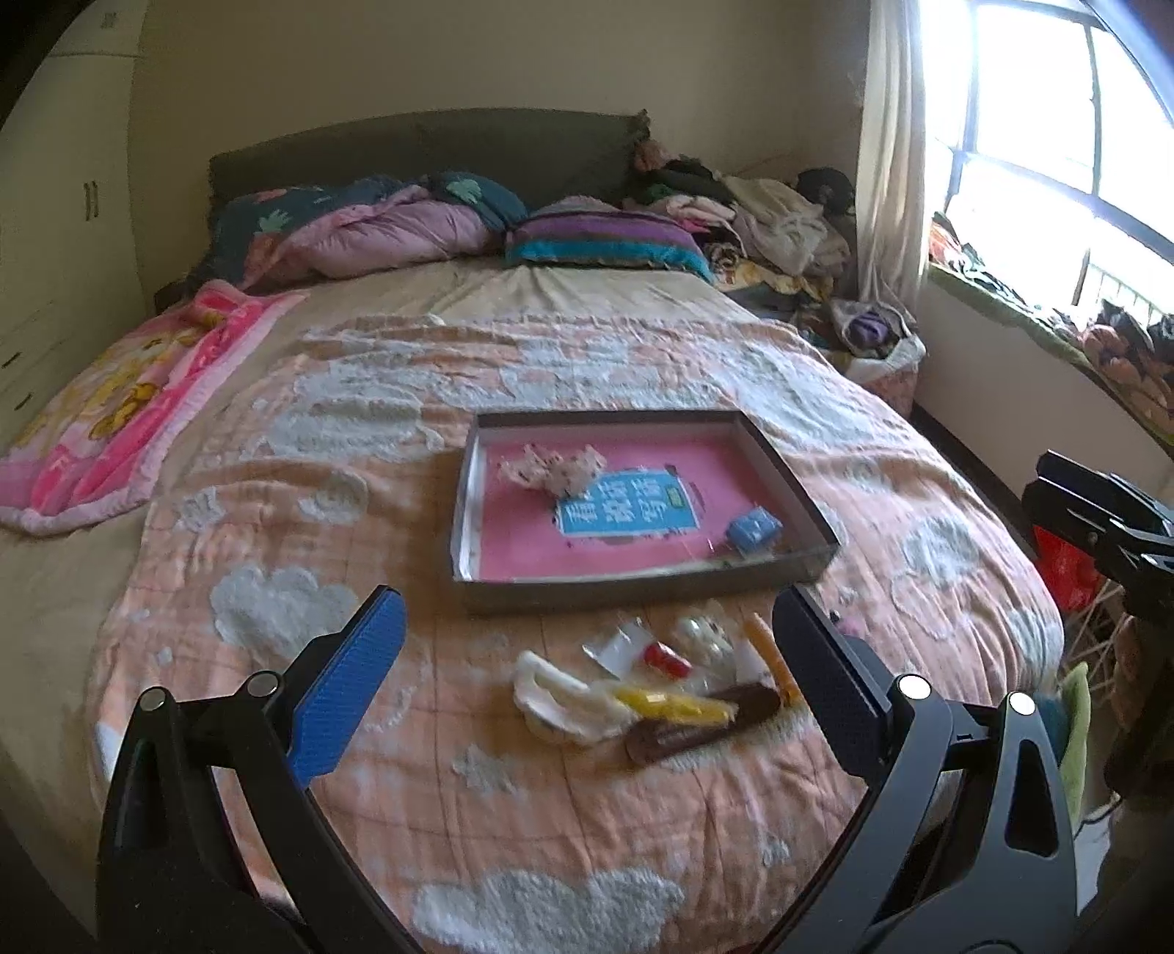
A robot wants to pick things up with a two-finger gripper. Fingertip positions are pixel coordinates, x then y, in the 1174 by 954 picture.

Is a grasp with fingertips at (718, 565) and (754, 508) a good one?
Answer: Yes

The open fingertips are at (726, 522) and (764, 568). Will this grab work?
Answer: Yes

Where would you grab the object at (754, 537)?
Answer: [[726, 514], [779, 567]]

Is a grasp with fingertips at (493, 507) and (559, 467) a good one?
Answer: Yes

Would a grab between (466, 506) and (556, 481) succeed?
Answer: No

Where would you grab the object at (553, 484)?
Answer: [[517, 457], [595, 497]]

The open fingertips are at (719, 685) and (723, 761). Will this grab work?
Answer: No

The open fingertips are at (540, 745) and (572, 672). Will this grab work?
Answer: Yes

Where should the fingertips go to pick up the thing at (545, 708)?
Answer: [[605, 760], [610, 680]]

